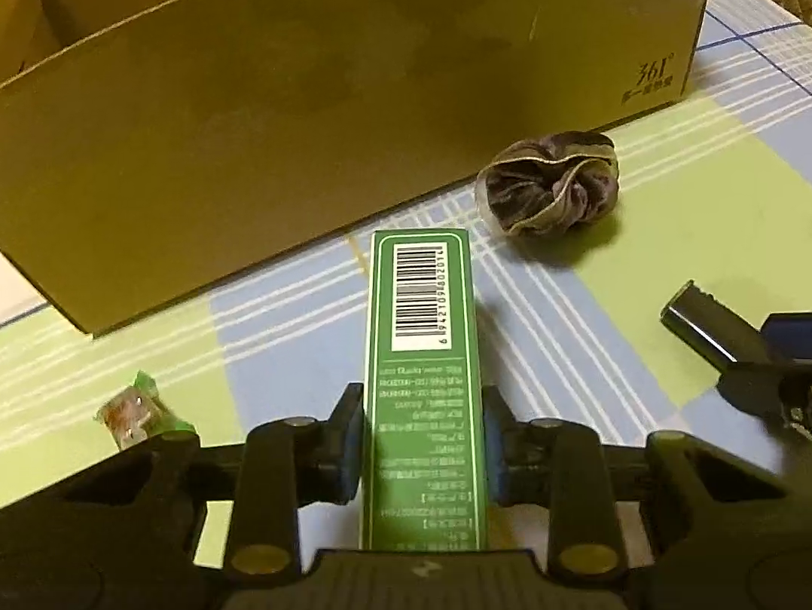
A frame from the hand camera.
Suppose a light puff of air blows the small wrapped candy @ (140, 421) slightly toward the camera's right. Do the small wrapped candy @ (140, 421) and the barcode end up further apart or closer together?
Closer together.

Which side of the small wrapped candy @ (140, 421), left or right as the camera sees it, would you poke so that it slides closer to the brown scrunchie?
Left.

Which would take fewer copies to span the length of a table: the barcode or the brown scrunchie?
The brown scrunchie.

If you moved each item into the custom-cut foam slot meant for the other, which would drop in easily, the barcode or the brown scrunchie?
The barcode.

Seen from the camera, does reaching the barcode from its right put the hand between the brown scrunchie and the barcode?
Yes.

